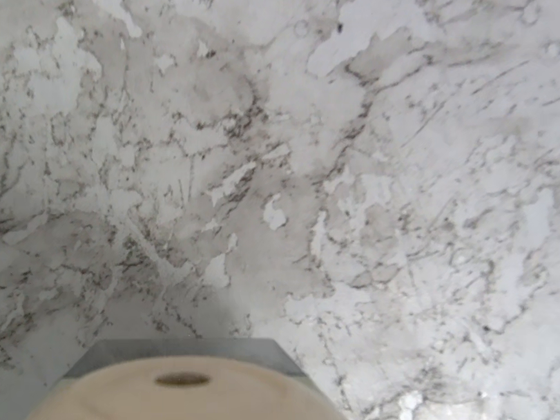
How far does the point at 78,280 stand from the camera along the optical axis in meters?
0.135

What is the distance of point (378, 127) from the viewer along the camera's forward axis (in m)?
0.157

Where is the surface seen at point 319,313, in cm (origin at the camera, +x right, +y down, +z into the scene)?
(1.1, 3.1, 14.9)

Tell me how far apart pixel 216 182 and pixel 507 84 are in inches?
3.65

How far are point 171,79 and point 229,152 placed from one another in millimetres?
28

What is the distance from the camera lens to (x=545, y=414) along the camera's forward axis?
0.529 ft

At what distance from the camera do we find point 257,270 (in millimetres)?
147

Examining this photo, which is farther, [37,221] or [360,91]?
[360,91]

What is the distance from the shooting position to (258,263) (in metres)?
0.147

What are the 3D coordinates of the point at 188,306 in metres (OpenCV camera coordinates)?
(-0.029, 0.029, 0.142)

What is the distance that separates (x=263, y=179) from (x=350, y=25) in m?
0.051

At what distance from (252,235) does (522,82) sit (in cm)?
9.3

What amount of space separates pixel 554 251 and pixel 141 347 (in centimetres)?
13.1

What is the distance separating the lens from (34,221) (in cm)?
13.4

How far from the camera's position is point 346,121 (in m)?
0.155

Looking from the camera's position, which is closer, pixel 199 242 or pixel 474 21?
pixel 199 242

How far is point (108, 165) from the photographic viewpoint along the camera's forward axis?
0.140m

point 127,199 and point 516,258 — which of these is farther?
point 516,258

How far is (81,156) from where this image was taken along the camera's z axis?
0.454 feet

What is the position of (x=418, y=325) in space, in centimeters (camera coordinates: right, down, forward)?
(4.1, 3.5, 15.5)

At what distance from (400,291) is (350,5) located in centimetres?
8.4
